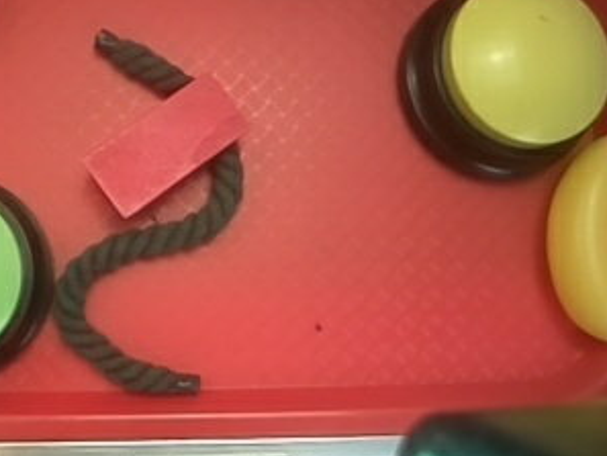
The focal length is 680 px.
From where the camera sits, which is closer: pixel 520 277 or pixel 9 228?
pixel 9 228

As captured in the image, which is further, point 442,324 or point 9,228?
point 442,324

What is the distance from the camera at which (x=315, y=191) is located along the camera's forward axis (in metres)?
0.303

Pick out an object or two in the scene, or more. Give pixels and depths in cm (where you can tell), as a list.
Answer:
- red tray [350,332]: 29.9 cm
- red block [166,148]: 26.8 cm
- dark green rope [125,248]

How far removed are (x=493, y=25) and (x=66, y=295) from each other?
0.207 metres

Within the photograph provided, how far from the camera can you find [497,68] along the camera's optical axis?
29.5 centimetres

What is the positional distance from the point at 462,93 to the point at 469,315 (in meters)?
0.095

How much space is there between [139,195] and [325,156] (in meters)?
0.087

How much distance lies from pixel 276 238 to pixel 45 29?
0.136 meters

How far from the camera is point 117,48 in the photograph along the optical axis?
11.16 inches

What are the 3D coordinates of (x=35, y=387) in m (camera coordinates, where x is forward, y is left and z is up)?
(0.265, 0.110, -0.067)

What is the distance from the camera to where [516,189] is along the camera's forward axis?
1.070 feet

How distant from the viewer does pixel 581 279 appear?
0.310m

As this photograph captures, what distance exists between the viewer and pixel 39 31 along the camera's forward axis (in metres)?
0.282

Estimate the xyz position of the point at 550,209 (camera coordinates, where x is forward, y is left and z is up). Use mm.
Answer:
(324, -108, 8)

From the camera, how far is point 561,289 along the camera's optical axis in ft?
1.037

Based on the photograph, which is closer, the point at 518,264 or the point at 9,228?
the point at 9,228

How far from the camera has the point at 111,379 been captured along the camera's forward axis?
0.894ft
